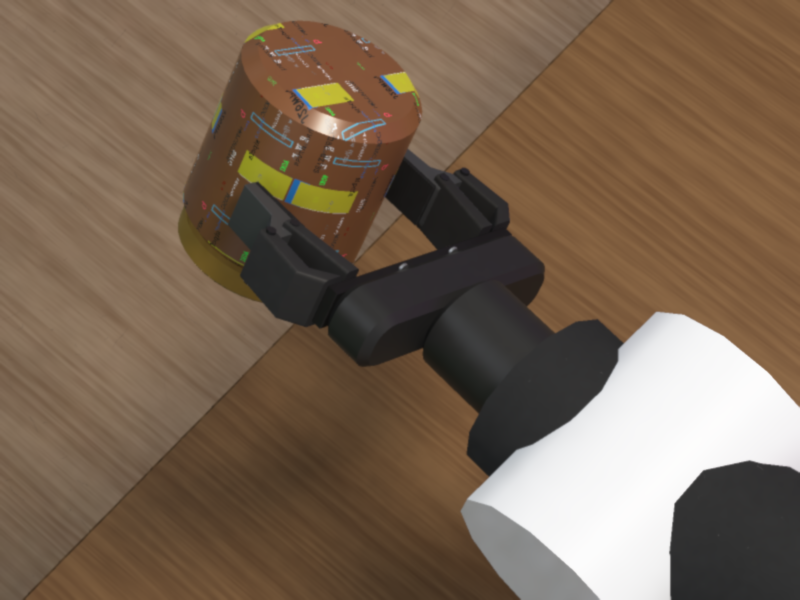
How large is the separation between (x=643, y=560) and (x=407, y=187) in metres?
0.252

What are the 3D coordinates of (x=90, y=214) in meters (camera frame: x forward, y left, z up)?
(2.368, 0.263, 0.073)

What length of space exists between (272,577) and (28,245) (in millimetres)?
974

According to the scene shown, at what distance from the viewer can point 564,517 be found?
1135 mm

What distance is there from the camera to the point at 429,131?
2378 millimetres

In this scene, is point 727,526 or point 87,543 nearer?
point 727,526

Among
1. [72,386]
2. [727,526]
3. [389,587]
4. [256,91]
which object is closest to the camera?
[727,526]

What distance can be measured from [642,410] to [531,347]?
0.236ft

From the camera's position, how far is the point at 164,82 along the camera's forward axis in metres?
2.419

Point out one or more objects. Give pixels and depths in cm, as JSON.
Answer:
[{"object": "jar", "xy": [299, 142], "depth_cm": 122.9}]

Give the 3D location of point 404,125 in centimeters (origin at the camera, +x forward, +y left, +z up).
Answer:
(124.8, -0.2, 7.8)

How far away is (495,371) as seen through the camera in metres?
1.204

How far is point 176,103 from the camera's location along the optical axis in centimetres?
240.9

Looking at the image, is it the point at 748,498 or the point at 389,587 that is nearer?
the point at 748,498

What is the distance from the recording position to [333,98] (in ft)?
4.061

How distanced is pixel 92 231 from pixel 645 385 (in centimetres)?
125.6

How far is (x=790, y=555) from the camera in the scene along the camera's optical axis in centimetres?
110.9

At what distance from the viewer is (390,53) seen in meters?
2.414
